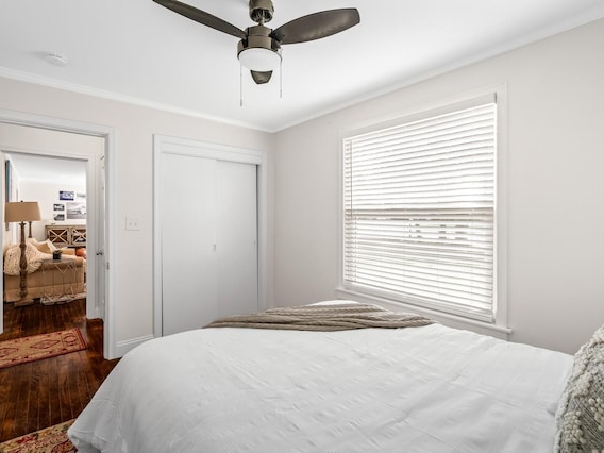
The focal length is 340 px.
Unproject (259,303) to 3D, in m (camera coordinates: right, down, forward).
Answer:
(-0.54, 0.99, 4.28)

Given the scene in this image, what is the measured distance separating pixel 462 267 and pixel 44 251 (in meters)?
7.42

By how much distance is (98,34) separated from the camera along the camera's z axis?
2.07 metres

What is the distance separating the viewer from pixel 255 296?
4287 millimetres

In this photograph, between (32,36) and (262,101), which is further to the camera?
(262,101)

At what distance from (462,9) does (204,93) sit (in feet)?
6.98

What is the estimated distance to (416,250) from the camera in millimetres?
2841

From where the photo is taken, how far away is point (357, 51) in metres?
2.34

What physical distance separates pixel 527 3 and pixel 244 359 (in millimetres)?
2358

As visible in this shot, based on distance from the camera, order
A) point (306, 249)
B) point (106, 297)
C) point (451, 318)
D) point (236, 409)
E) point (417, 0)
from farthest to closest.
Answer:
point (306, 249) > point (106, 297) > point (451, 318) > point (417, 0) > point (236, 409)

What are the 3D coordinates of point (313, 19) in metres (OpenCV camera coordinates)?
(0.05, -0.99, 1.62)

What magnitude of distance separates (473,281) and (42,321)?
498 centimetres

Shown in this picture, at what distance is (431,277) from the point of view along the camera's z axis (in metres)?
2.74

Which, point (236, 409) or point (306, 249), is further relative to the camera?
point (306, 249)

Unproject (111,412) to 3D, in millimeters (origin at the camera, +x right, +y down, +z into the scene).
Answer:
(-844, 820, 1457)

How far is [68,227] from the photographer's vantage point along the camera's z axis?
29.5ft

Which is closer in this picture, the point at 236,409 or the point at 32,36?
the point at 236,409

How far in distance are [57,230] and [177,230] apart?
24.2 ft

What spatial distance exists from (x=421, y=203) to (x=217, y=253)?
235 centimetres

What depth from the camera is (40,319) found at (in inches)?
170

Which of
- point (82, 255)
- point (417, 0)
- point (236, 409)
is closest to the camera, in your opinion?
point (236, 409)

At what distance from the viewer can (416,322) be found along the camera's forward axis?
2.04 m

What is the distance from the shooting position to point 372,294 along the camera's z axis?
315cm
